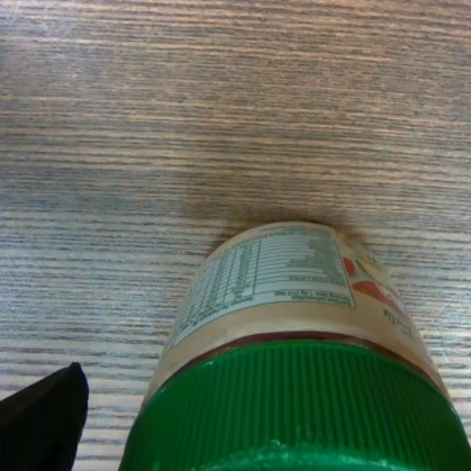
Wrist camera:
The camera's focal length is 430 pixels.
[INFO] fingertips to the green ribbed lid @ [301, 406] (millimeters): 38
